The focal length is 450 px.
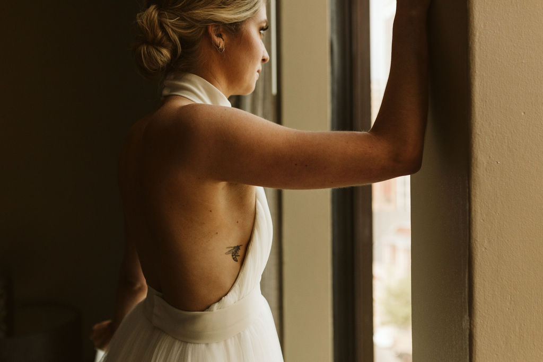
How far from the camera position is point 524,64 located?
61 centimetres

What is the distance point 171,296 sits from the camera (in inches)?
35.1

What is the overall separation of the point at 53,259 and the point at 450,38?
2.81 m

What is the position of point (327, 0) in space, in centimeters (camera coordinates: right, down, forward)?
(20, -63, 156)

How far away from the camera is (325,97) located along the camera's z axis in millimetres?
1592

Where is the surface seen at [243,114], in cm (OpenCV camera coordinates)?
(-4, -10, 70)

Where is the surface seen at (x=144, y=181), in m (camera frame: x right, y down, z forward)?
(-0.23, 0.00, 0.82)

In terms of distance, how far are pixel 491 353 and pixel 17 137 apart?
2869mm

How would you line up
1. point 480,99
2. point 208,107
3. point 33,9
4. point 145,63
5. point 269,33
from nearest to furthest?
point 480,99 → point 208,107 → point 145,63 → point 269,33 → point 33,9

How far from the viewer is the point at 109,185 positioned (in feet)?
9.40

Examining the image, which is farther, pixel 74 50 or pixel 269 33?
pixel 74 50

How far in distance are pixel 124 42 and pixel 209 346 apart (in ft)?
8.06

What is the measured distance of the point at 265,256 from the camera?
36.8 inches

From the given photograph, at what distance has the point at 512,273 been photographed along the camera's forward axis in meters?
0.61

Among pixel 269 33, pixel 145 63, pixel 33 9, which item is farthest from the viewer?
pixel 33 9

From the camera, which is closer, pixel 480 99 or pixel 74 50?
pixel 480 99

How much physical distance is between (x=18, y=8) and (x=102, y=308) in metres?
1.90

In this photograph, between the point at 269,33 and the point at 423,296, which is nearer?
the point at 423,296

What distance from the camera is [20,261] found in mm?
2777

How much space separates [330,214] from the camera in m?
1.68

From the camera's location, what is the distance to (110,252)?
2.86 metres

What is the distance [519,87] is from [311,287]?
1.14m

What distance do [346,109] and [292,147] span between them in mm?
1150
